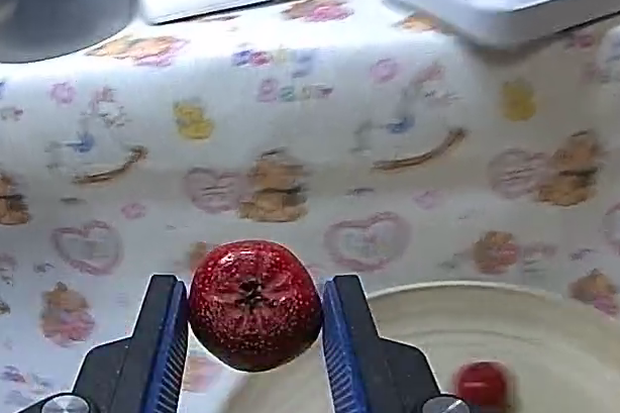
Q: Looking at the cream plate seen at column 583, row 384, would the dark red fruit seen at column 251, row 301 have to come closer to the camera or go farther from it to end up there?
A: farther
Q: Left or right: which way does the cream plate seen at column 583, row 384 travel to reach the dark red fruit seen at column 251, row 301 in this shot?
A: left
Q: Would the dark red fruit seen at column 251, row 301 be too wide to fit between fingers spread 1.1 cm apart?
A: Yes.
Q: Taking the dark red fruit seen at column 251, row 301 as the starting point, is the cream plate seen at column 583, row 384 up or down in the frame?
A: down
